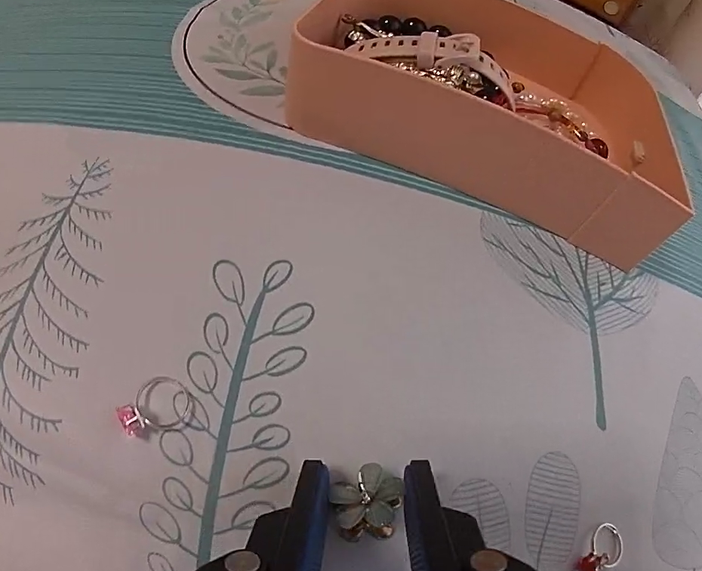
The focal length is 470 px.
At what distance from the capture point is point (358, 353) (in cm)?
14.7

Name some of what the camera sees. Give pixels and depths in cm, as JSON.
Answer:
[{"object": "pink box", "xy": [456, 122], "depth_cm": 16.4}, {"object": "pink stone", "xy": [150, 405], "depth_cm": 12.7}, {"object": "red charm", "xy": [601, 549], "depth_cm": 12.5}, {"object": "green flower brooch", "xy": [367, 501], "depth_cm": 12.1}]

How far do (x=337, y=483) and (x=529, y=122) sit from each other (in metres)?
0.138

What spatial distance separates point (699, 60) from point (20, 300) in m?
0.898

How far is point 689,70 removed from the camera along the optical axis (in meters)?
0.578

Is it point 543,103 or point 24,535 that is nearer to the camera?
point 24,535

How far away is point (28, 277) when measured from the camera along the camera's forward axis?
0.139m

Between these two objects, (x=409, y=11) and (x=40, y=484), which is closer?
(x=40, y=484)

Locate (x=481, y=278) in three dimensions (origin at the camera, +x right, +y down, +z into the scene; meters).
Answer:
(0.049, -0.003, 0.172)

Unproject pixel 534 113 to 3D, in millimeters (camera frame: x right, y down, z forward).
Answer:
(95, -94, 222)

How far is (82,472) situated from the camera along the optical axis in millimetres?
112

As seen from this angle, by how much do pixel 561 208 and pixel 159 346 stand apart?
0.162 meters

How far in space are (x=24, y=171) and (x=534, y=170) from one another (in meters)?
0.212

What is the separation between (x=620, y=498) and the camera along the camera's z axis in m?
0.136

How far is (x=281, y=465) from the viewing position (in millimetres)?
125

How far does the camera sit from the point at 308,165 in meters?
0.184

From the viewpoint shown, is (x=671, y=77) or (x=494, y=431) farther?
(x=671, y=77)

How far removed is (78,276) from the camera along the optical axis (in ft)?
0.469
